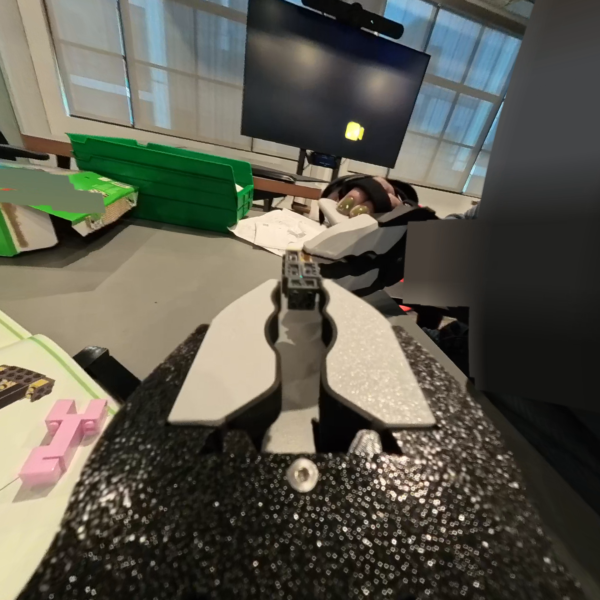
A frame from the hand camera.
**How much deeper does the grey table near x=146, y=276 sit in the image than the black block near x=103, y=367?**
The grey table near x=146, y=276 is 13.7 cm farther back.

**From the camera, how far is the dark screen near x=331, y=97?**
Roughly 238.6 cm.

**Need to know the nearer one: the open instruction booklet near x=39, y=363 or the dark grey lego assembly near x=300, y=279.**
Should be the dark grey lego assembly.

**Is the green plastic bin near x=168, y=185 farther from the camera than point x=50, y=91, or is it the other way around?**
Point x=50, y=91, I'd say.

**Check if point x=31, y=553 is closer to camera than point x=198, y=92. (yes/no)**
yes

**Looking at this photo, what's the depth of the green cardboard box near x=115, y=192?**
About 39.8 cm.

